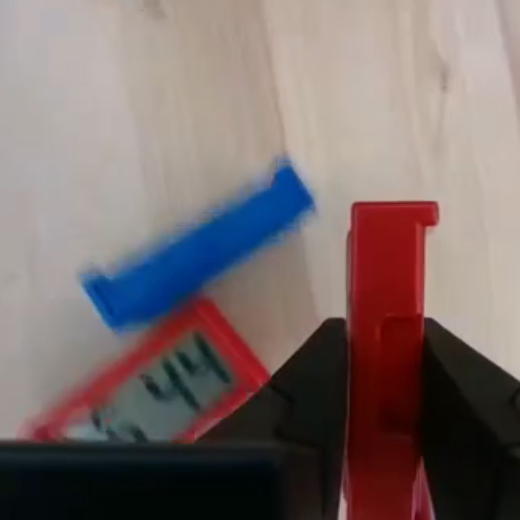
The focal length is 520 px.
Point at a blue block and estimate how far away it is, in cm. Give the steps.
Pixel: (136, 294)
Edge pixels: (97, 310), (307, 189)
Size in pixels = √((307 − 97)² + (310 − 189)²) = 242 px
Physical size ≈ 6.0 cm
Depth = focal length × physical size / size in pixels = 520 × 6.0 / 242 = 12.9 cm
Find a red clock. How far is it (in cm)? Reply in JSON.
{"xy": [189, 374], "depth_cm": 14.6}
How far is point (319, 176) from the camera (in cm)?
17.7
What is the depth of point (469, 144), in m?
0.19
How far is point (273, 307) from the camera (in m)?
0.17
